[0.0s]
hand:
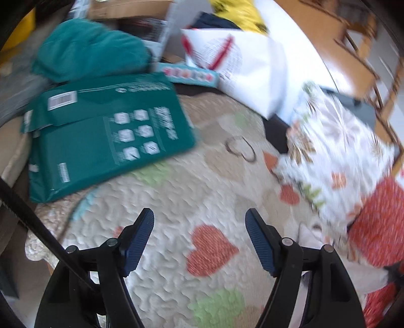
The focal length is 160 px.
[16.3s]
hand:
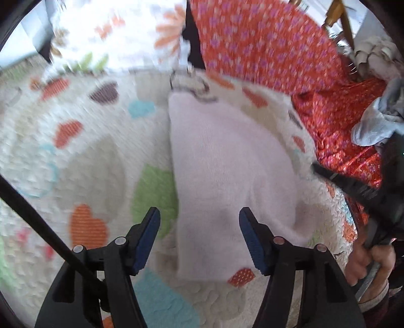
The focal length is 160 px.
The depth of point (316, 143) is 42 cm.
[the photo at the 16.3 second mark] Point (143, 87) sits 28 cm from the camera.
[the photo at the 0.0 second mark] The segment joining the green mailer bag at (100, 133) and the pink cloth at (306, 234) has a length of 53 cm.
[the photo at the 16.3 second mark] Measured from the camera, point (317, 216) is 26 cm away.
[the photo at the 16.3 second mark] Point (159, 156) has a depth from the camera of 21 cm.
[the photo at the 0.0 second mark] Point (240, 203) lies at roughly 31 cm from the camera.
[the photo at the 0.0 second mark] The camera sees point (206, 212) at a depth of 27 cm.
